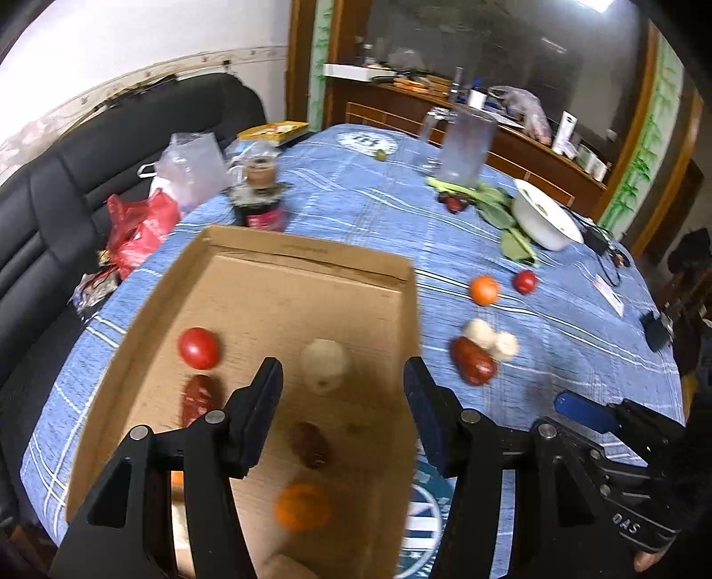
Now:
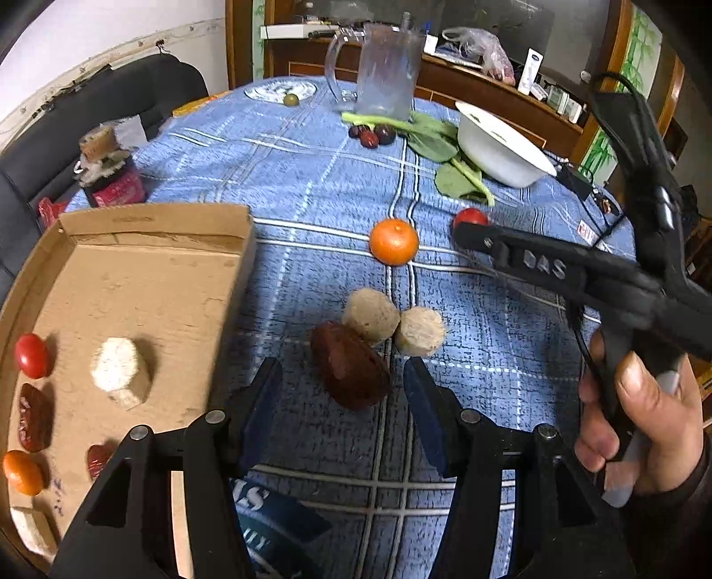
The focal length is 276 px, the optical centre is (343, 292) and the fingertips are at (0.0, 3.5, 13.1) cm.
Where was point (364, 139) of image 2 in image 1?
[450, 205]
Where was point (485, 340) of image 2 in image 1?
[535, 354]
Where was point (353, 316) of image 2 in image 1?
[473, 336]
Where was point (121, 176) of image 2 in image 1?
[277, 206]
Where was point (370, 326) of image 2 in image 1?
[483, 342]
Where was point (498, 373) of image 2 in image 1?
[543, 374]
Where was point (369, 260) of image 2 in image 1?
[469, 301]
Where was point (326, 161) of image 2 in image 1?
[428, 222]
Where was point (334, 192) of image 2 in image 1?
[442, 251]
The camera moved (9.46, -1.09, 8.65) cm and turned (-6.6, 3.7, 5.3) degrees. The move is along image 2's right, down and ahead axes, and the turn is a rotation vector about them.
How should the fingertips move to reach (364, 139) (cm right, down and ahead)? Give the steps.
Match in image 1: (450, 205)
Lens distortion: too large to triangulate
Depth ≈ 27.4 cm
Right of the camera ≈ 2.4 cm
Down from the camera ≈ -17.1 cm
From the fingertips = (right, down, depth) − fingertips = (2.4, -17.1, 27.4) − (0.0, 3.5, 13.1) = (2.4, -20.6, 14.3) cm
Between the fingers? no
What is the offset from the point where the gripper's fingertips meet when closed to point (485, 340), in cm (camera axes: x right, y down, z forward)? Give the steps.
Match in image 1: (535, 354)
Lens distortion: too large to triangulate
Depth ≈ 15.5 cm
Right of the camera ≈ 9.0 cm
Down from the camera ≈ 3.0 cm
From the fingertips = (right, down, depth) − fingertips = (9.0, 3.0, 15.5) − (0.0, 3.5, 13.1) = (9.0, -0.5, 2.4) cm
Between the fingers? no
